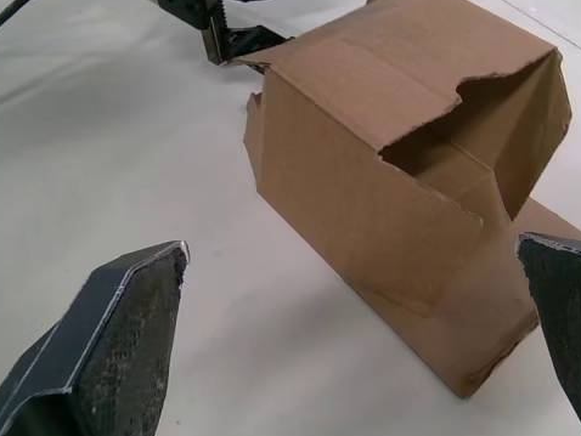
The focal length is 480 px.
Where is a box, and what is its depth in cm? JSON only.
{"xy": [407, 124], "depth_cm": 16.4}
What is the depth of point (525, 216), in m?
0.23
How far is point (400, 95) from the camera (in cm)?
17.5
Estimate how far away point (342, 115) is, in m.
0.17
